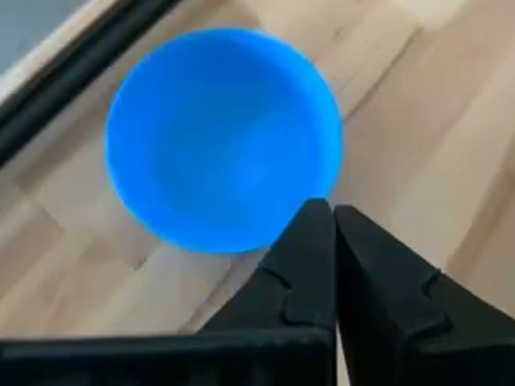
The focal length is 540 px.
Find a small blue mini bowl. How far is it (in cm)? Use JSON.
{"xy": [226, 141], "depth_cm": 32.2}
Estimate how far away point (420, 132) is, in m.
0.339
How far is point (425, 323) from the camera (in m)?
0.062
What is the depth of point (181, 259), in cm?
30.1
